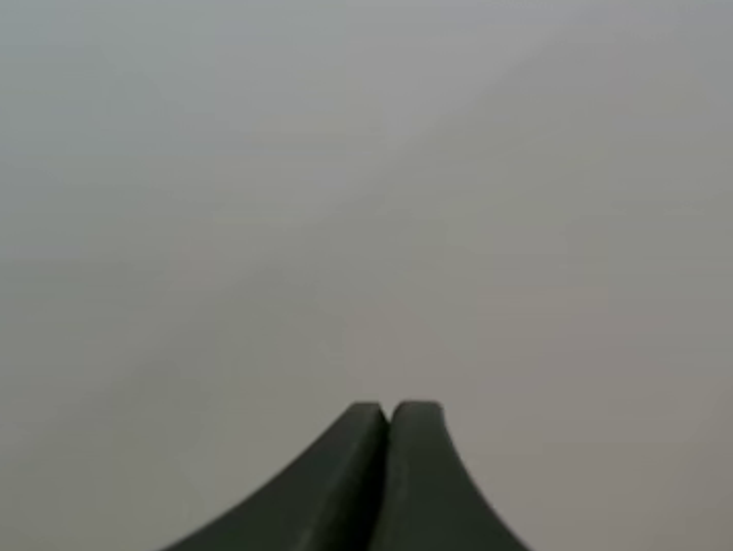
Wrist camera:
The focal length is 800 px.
From the spot at pixel (324, 80), how far is the spot at pixel (29, 142) (mm)?
134
How far is the spot at pixel (29, 142) from me, looking through this camera (mm)?
375
The spot at pixel (265, 250) is how far from the spot at pixel (183, 146) (mm)?
62
